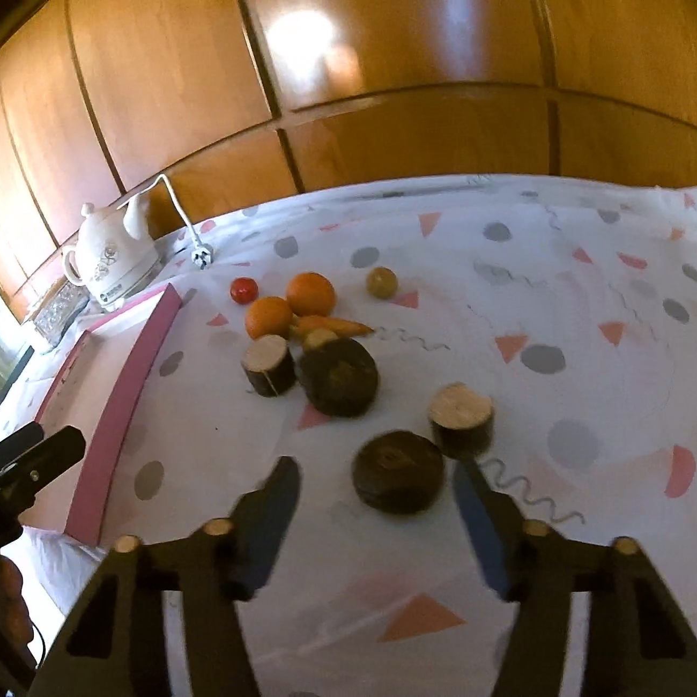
The carrot near (332, 326) needs to end up where the red tomato near (244, 290) is; how far left/right, up/down and forward/back should it go by the camera's axes? Answer in meters. Use signs: + is right and down and forward. Format: JSON
Answer: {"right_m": -0.095, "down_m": -0.046, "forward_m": 0.055}
To reach the small yellow-green fruit near (382, 282), does the red tomato near (244, 290) need to go left or right, judging by the image? Format: JSON
Answer: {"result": "right"}
Given a 0.05 meters finger opening, is the small yellow-green fruit near (382, 282) too wide? Format: JSON
Answer: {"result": false}
